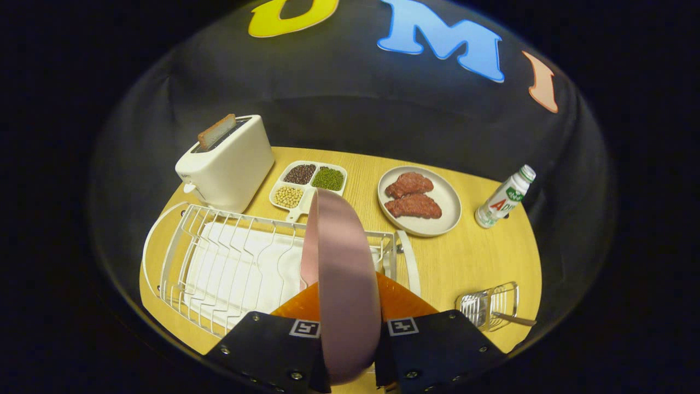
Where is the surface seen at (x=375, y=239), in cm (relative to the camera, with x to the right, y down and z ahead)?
(3.6, 7.2, 31.0)

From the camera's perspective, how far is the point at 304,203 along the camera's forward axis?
35.3cm

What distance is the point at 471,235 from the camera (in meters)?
0.34

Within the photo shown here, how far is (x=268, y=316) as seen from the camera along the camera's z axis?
0.06 metres

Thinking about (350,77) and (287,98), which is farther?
(287,98)

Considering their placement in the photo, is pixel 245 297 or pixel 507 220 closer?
pixel 245 297

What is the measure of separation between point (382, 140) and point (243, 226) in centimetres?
46.4

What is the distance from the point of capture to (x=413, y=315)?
0.07 m

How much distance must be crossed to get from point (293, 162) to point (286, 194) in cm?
12.4

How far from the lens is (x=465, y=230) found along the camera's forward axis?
348 millimetres

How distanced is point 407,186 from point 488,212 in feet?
0.69

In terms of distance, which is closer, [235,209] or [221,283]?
[221,283]

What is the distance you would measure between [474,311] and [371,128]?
570 mm

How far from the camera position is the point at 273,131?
0.49 meters

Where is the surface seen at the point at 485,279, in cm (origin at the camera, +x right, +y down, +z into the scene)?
(27.2, 17.9, 26.7)

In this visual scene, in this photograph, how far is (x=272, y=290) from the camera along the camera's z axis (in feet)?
0.80

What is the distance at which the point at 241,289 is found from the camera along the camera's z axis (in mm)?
235

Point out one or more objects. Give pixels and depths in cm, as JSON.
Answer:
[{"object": "wooden table", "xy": [464, 262], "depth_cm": 29.6}, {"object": "dish rack", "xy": [218, 262], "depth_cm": 25.5}]
